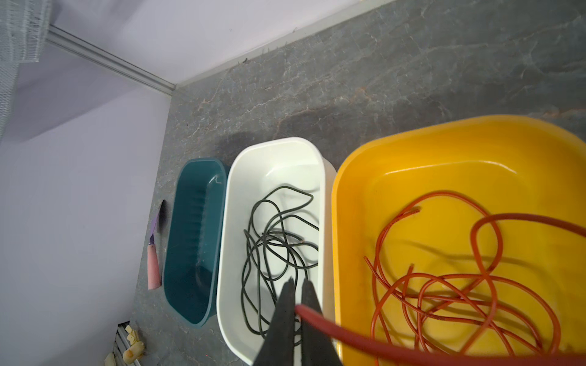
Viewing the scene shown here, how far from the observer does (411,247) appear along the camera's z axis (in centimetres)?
20.9

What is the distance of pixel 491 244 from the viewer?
0.176 meters

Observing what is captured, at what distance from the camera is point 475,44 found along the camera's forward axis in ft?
0.671

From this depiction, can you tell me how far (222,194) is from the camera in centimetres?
41.5

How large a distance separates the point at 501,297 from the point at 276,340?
0.684 ft

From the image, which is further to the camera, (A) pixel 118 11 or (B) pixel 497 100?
(A) pixel 118 11

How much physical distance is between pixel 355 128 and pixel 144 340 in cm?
71.0

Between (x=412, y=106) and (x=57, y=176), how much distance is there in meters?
0.789

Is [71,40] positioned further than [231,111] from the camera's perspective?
Yes

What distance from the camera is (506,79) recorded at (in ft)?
0.612

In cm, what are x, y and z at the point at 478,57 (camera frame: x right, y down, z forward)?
(17.9, -10.9, 20.2)

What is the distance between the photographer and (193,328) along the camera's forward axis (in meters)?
0.414

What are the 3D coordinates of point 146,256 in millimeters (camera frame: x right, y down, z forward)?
(-438, 221, 598)

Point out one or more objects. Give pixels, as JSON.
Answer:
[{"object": "red cable", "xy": [444, 287]}, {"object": "black cable", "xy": [272, 247]}]

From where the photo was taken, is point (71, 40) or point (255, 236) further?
point (71, 40)

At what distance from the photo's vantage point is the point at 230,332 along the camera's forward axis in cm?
26.6

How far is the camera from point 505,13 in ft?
0.638

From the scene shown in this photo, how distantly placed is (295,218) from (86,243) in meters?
0.641
